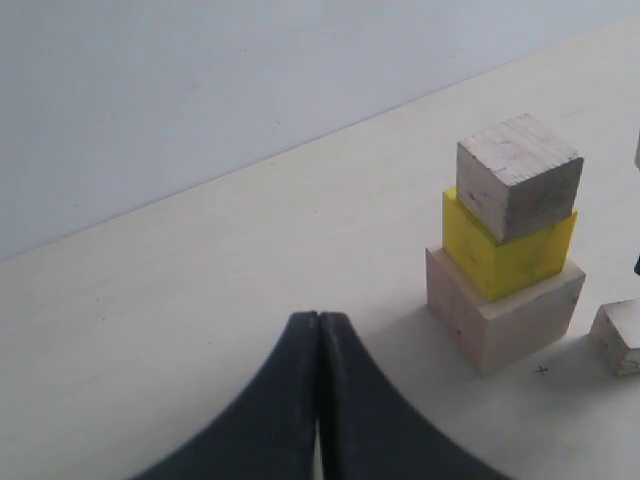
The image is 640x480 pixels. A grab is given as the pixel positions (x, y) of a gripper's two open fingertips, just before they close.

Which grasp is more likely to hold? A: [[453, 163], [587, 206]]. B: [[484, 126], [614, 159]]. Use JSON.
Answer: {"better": "A", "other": "slips"}

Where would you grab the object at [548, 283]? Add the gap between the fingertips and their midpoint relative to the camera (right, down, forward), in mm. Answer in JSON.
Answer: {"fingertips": [[441, 172], [595, 189]], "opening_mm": 90, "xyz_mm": [123, -23, 312]}

